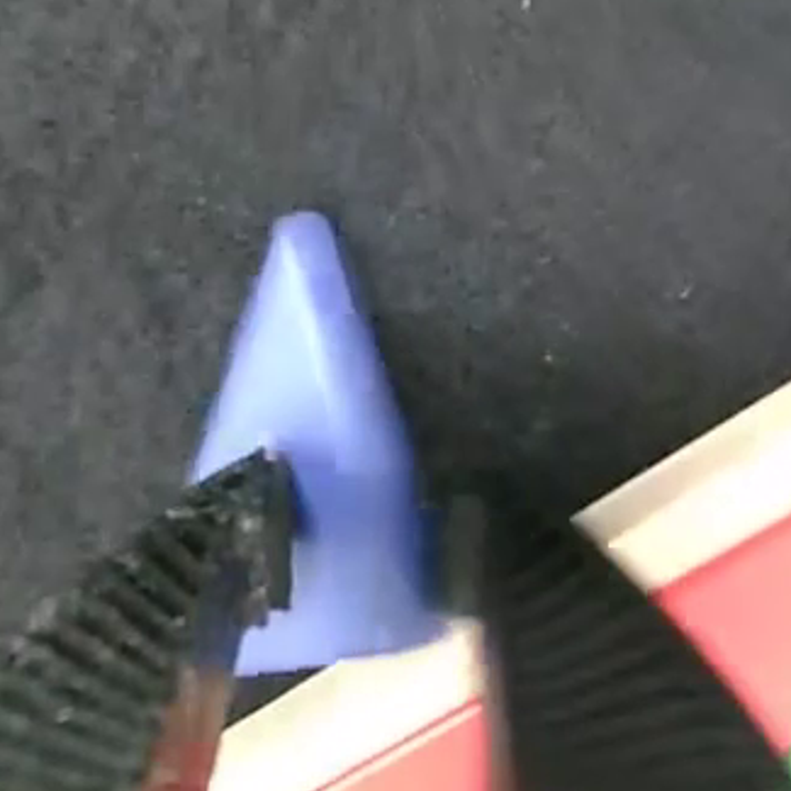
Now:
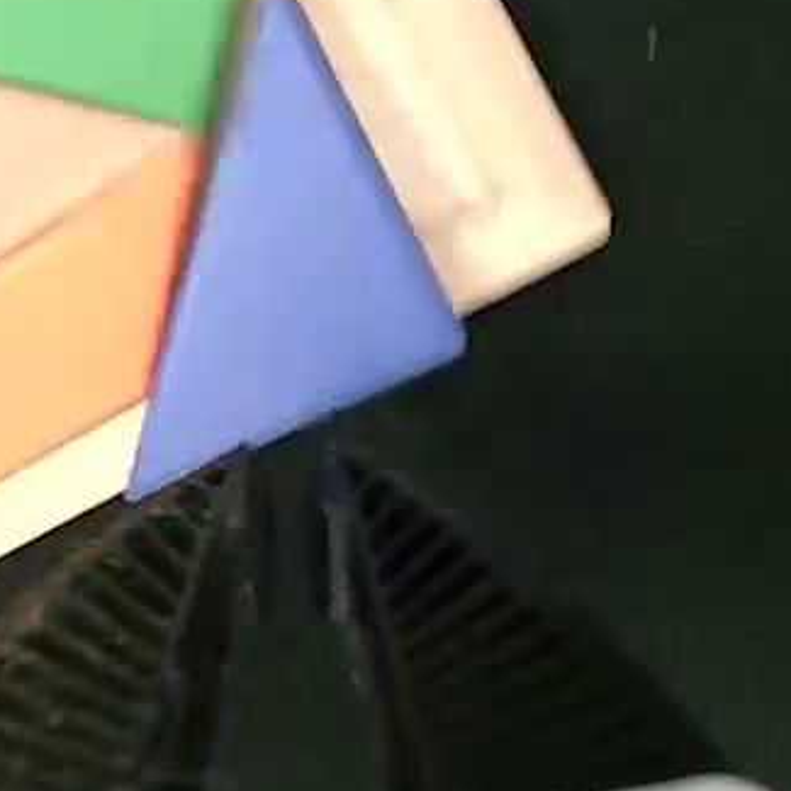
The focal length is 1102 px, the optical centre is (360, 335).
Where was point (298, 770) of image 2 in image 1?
out of view
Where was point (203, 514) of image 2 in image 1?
on the gripper
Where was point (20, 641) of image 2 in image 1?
on the gripper
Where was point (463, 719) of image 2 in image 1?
on the gripper
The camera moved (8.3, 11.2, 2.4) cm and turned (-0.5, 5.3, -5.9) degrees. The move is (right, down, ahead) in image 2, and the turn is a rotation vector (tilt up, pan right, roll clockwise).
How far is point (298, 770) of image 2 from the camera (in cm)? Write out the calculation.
Match in image 1: out of view, so can't triangulate
Depth ≈ 19.0 cm
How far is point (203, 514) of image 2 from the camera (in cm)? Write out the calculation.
Match in image 1: it moves with the camera, so can't triangulate
Depth ≈ 11.7 cm
